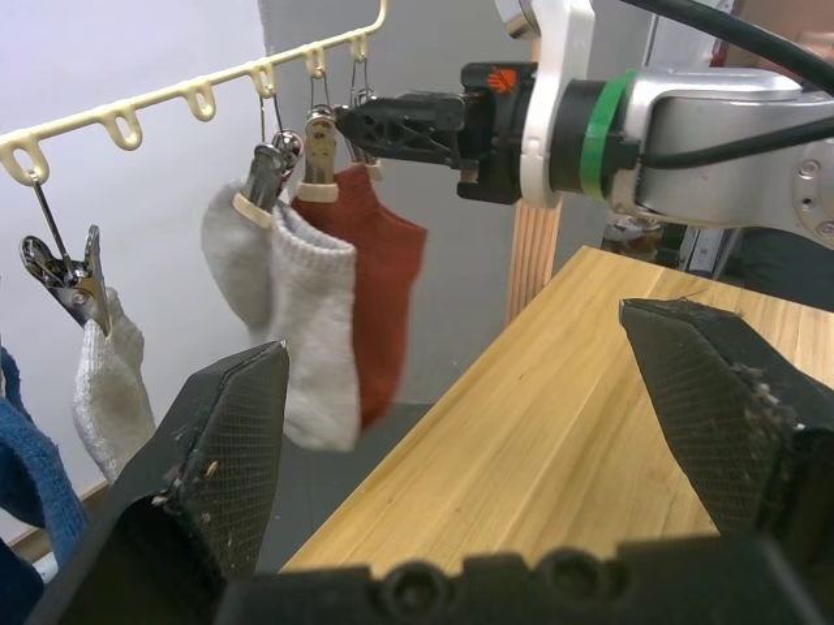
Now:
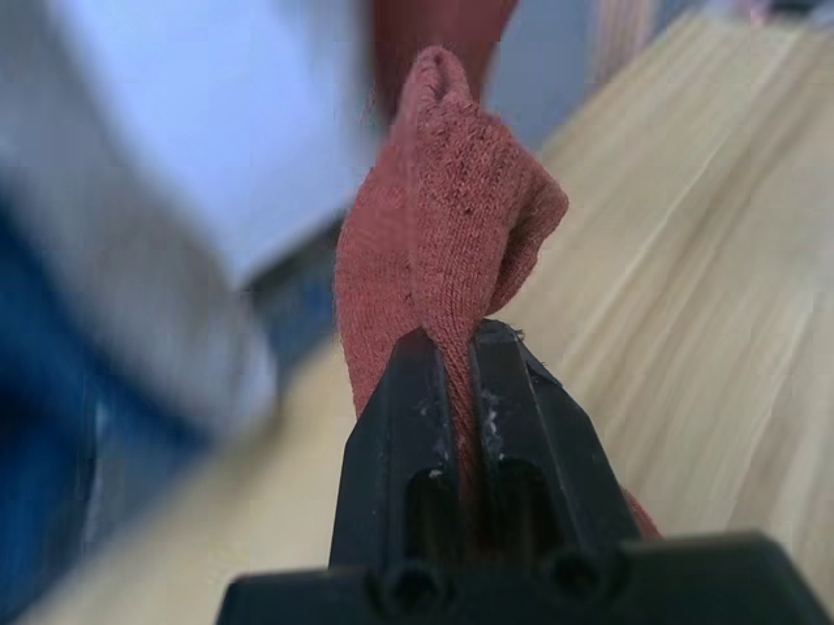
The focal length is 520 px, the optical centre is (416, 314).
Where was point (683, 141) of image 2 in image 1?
[580, 367]
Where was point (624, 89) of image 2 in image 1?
[535, 317]
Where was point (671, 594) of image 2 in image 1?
on the gripper
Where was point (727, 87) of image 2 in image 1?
[613, 318]
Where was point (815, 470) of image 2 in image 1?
out of view
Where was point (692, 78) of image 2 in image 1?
[587, 309]
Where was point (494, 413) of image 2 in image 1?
on the gripper
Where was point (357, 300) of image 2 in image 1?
hidden
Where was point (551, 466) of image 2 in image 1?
on the gripper
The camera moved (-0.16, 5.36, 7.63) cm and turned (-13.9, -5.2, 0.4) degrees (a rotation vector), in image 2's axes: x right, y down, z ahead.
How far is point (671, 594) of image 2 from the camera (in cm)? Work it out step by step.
Same point in image 1: it moves with the camera, so can't triangulate
Depth ~ 4.5 cm
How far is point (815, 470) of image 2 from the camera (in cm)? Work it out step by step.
Same point in image 1: out of view, so can't triangulate
Depth ~ 20.1 cm
